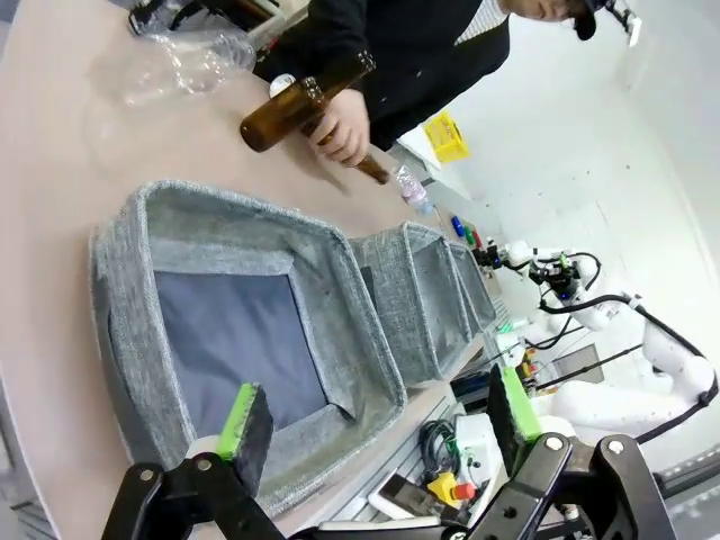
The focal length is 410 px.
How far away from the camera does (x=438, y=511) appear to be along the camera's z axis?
2.094ft

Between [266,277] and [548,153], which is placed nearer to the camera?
[266,277]

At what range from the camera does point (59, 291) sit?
0.222 m

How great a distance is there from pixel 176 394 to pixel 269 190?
359 millimetres

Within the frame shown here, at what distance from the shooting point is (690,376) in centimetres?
72.2

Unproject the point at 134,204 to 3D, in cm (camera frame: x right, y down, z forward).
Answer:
(-13.4, -4.3, 21.4)

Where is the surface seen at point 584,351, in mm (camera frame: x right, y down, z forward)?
(1487, 499, 2405)

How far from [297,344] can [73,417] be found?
257 mm

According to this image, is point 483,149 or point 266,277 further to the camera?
point 483,149

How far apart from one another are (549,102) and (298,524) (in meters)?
3.956

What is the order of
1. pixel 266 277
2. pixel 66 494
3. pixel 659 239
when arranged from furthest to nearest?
pixel 659 239, pixel 266 277, pixel 66 494

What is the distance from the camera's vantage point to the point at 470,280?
3.638 feet

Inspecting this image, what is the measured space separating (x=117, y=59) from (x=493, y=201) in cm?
364.3

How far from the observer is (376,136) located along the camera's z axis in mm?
1089

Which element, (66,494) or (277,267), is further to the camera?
(277,267)

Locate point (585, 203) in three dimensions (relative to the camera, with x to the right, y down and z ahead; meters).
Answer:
(1.997, -0.653, 3.211)

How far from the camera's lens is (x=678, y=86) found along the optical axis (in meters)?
2.111

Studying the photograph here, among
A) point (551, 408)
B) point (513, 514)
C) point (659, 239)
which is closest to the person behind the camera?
point (513, 514)

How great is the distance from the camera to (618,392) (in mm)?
818

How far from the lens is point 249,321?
380 mm

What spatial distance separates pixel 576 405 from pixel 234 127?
0.898 meters

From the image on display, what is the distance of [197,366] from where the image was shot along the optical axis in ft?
1.000

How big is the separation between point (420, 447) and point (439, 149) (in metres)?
1.883
